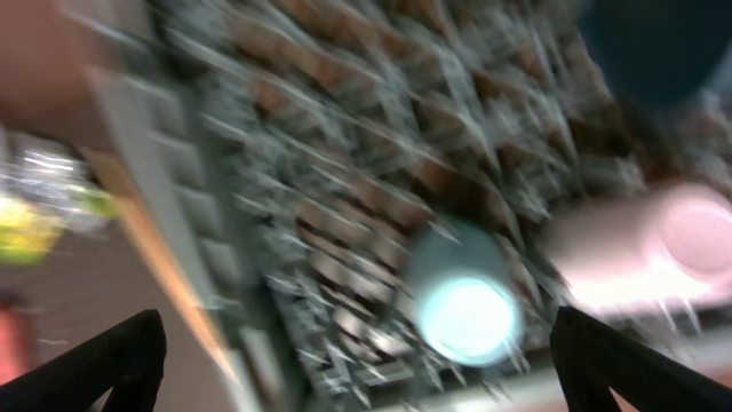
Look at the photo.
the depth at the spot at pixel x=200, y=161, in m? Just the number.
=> 0.273
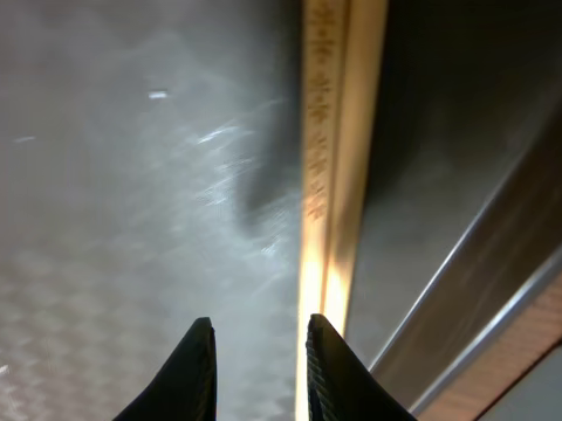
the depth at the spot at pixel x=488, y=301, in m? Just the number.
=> 0.116
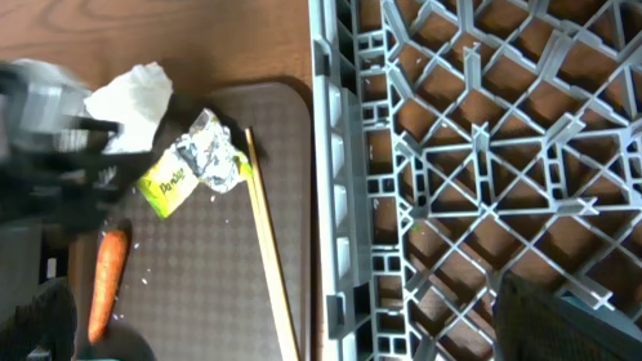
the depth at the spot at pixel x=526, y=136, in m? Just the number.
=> 0.343
